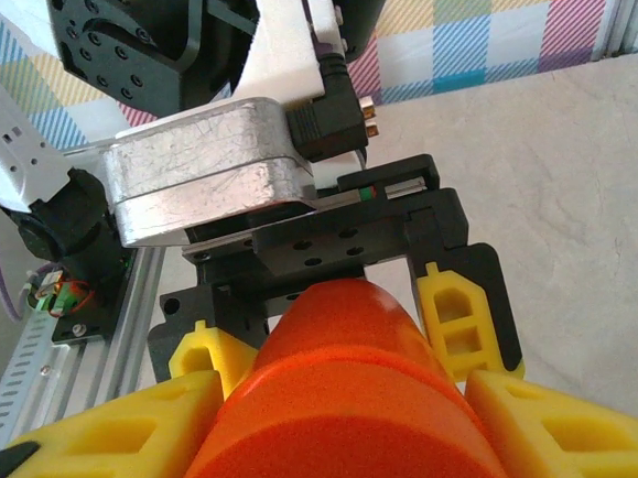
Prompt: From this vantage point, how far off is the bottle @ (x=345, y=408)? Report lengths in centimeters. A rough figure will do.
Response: 6

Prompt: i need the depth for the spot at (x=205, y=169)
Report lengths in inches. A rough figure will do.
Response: 3

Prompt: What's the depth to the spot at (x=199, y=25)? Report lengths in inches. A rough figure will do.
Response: 6

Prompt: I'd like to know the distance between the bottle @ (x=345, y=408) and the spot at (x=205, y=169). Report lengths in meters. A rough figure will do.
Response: 0.05

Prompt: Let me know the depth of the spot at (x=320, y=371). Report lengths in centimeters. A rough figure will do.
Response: 7

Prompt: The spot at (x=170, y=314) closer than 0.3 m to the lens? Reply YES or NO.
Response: YES.

